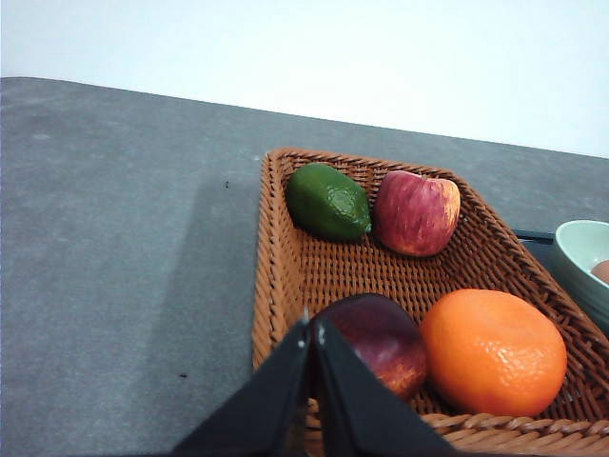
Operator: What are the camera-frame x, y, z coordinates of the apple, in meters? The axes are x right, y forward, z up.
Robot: 0.079, 0.341, 0.013
